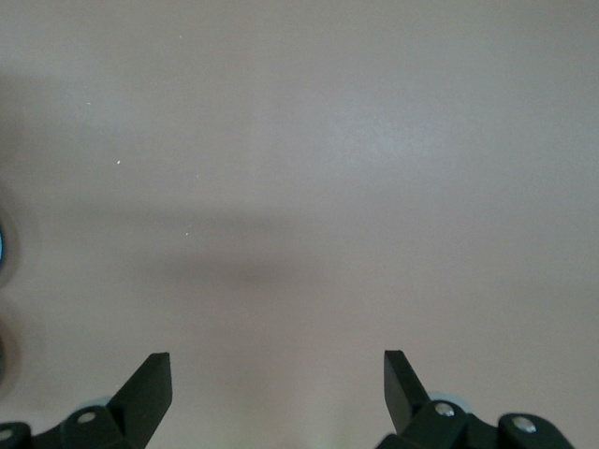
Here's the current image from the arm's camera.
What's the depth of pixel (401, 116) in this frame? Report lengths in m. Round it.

0.56 meters

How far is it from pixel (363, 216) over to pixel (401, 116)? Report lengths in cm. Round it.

17 centimeters

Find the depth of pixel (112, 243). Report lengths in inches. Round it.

24 inches

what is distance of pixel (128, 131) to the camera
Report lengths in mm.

582 millimeters

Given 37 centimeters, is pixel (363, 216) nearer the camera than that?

no

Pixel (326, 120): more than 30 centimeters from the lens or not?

yes

